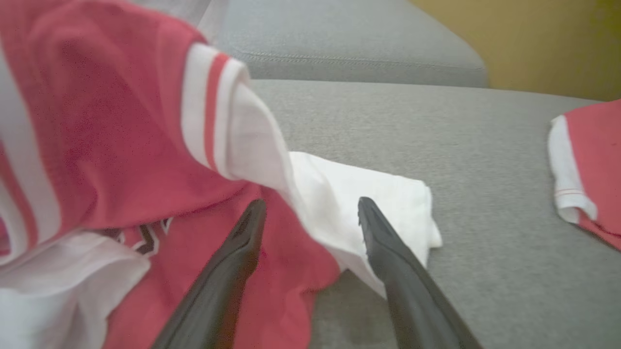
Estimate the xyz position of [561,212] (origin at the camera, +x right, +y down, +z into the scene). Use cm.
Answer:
(16.8, 1.8, 15.1)

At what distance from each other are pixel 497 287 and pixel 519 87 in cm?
55.6

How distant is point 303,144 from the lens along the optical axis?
17.7 cm

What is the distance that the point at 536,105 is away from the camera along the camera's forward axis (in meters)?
0.271

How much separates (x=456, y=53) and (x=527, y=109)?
0.905ft

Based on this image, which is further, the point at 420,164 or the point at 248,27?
the point at 248,27

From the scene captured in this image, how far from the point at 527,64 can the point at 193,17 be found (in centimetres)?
169.1

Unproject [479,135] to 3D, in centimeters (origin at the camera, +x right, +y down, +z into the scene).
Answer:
(15.0, -4.4, 20.6)

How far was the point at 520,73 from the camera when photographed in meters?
0.465

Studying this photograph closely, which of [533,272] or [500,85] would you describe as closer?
[533,272]

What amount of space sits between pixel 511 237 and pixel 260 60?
1.295ft

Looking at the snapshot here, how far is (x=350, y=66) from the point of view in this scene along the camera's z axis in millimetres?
409

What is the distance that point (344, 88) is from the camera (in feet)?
0.811

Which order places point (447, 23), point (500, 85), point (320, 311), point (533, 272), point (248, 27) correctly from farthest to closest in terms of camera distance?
point (447, 23) → point (500, 85) → point (248, 27) → point (533, 272) → point (320, 311)

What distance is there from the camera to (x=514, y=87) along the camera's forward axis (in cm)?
48.1

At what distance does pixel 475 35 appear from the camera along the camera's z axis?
54.7 centimetres

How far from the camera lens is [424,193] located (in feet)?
0.450

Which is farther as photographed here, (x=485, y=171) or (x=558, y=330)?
(x=485, y=171)

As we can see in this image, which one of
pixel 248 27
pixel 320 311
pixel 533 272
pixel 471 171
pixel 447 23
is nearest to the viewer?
pixel 320 311

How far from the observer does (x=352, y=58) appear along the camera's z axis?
16.04 inches

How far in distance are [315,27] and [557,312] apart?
0.475m

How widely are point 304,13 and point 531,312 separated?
531 mm

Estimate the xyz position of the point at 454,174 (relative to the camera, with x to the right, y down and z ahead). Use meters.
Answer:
(0.103, -0.008, 0.168)
